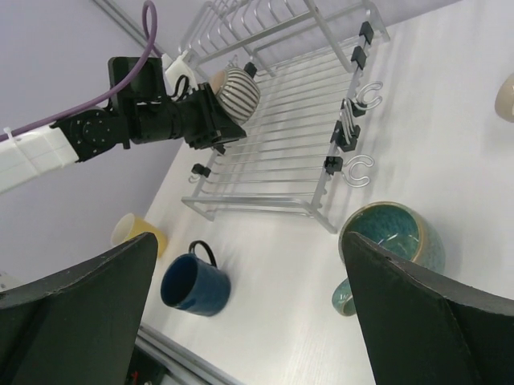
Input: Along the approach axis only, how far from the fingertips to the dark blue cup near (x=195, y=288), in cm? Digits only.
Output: 12.0
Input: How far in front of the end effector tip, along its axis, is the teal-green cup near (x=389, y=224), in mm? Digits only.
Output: 132
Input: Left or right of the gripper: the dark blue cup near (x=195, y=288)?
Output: left
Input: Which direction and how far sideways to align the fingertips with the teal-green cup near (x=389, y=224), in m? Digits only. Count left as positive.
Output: -0.162
